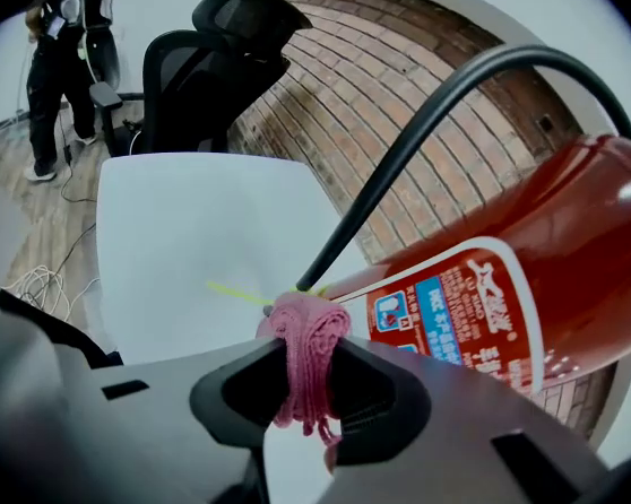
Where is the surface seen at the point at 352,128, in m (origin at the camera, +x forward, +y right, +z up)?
(0.462, 0.116, 0.386)

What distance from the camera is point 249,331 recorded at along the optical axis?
25.1cm

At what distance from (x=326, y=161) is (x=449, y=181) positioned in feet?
1.26

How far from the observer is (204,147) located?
1.773ft

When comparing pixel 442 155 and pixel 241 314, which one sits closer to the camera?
pixel 241 314

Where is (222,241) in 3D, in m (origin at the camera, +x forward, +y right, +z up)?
(0.287, -0.169, 0.020)

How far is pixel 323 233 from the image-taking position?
0.47 meters

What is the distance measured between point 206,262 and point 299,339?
240 mm

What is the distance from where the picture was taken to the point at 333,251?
0.13 meters

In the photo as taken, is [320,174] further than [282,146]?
No

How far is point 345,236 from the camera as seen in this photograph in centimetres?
11.6

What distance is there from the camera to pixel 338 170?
0.53 metres

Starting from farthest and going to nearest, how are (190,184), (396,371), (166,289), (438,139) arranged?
(438,139), (190,184), (166,289), (396,371)

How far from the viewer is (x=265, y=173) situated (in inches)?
17.21

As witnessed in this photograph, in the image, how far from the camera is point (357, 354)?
0.250 feet

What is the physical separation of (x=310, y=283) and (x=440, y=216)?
411 mm

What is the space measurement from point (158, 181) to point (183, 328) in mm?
277

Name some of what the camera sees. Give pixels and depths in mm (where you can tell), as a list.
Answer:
- label (452, 316)
- black hose (404, 147): 83 mm
